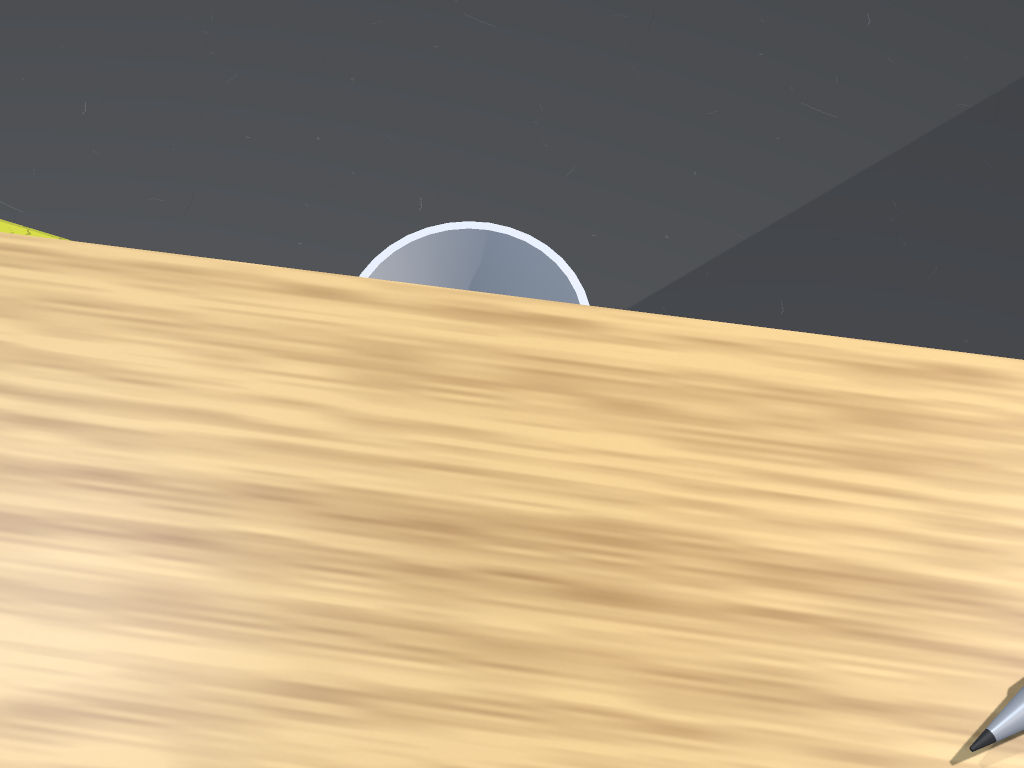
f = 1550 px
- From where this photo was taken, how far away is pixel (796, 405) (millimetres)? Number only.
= 339
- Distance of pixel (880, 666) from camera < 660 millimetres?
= Yes.
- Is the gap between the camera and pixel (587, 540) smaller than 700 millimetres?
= Yes.
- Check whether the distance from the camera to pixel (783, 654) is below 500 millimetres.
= Yes.
